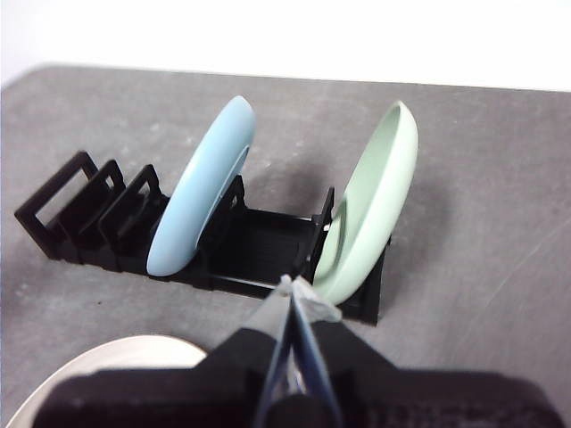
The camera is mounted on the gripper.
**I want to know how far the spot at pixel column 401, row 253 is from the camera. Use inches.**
17.8 inches

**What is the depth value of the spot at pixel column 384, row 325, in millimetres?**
393 millimetres

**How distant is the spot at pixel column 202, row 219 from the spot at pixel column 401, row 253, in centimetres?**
22.9 centimetres

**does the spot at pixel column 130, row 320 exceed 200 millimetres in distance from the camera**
yes

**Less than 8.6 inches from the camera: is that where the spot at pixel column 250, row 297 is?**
no

